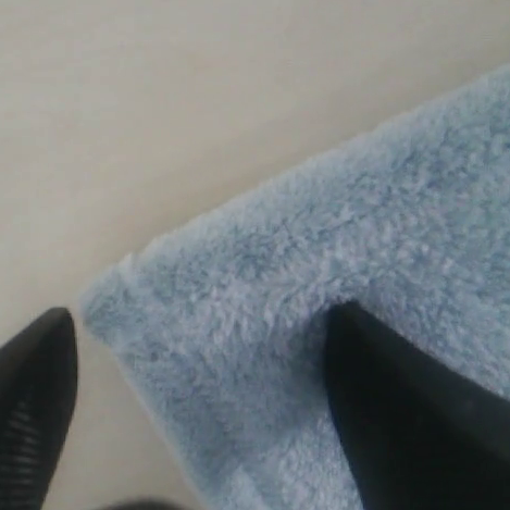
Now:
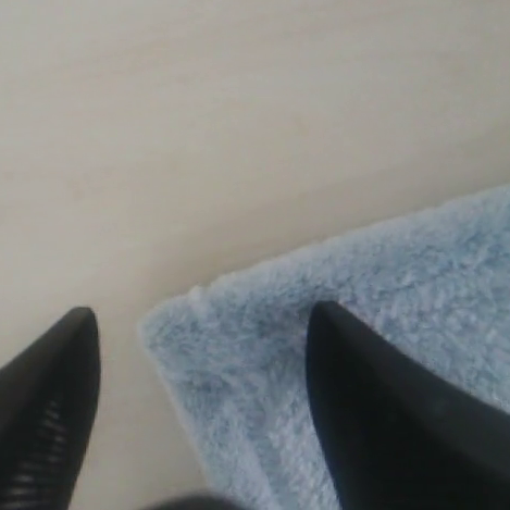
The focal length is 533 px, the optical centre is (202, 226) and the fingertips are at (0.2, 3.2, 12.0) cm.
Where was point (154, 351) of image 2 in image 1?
[91, 327]
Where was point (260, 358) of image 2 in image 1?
[203, 322]
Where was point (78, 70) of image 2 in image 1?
out of view
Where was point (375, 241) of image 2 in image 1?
[306, 177]
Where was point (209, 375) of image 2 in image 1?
[152, 346]
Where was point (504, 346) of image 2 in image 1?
[463, 275]
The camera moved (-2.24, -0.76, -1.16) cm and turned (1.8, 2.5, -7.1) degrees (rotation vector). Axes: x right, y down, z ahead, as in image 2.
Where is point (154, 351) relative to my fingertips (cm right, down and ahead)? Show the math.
Match in image 1: (91, 327)
Lens distortion: small
Without the rotation = (91, 327) rotated by (-1.8, -2.5, 7.1) degrees = (53, 329)
Disparity in x = 53 − 154 = -101 px
Pixels from centre = 53 − 202 = -149 px
Depth = (focal length × move right − pixels from centre × move ahead) ÷ disparity = (533 × (-2.24) − (-149) × (-1.16)) ÷ (-101) = (-1193.92 − 172.84) ÷ (-101) = -1366.76 ÷ (-101) = 13.5 cm
Right of the camera = (x − centre x) × depth ÷ focal length = (154 − 202) × 13.5 ÷ 533 = -1.2 cm
Down from the camera = (y − centre y) × depth ÷ focal length = (351 − 226) × 13.5 ÷ 533 = 3.2 cm
From the fingertips = (right, down, depth) − fingertips = (-1.2, 3.2, 13.5) − (0.2, 3.2, 12.0) = (-1.4, 0.0, 1.5) cm
Would closing now pinch that exact spot? maybe
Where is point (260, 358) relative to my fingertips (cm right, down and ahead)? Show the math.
Match in image 1: (203, 322)
Lens distortion: small
Without the rotation = (203, 322) rotated by (-1.8, -2.5, 7.1) degrees = (167, 337)
Disparity in x = 167 − 260 = -93 px
Pixels from centre = 167 − 202 = -35 px
Depth = (focal length × move right − pixels from centre × move ahead) ÷ disparity = (533 × (-2.24) − (-35) × (-1.16)) ÷ (-93) = (-1193.92 − 40.6) ÷ (-93) = -1234.52 ÷ (-93) = 13.3 cm
Right of the camera = (x − centre x) × depth ÷ focal length = (260 − 202) × 13.3 ÷ 533 = 1.4 cm
Down from the camera = (y − centre y) × depth ÷ focal length = (358 − 226) × 13.3 ÷ 533 = 3.3 cm
From the fingertips = (right, down, depth) − fingertips = (1.4, 3.3, 13.3) − (0.2, 3.2, 12.0) = (1.2, 0.1, 1.3) cm
Would closing now pinch that exact spot? maybe
